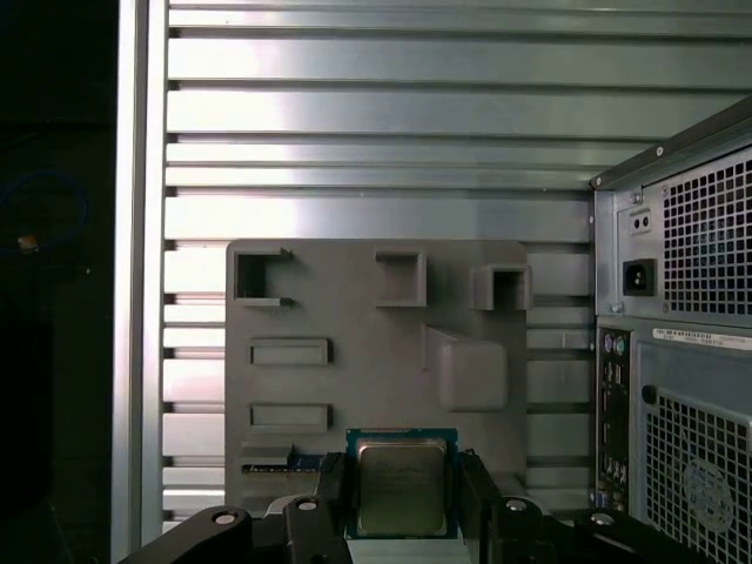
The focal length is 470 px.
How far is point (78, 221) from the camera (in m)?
1.195
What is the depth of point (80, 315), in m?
1.190
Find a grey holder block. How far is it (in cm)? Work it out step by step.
Location: (468, 367)
Edges: (466, 337), (466, 411)
Size in the image = 411 − 337 = 74 px
Physical size ≈ 3.1 cm
Depth = focal length × physical size / size in the image = 470 × 3.1 / 74 = 19.7 cm
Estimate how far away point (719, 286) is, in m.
0.234
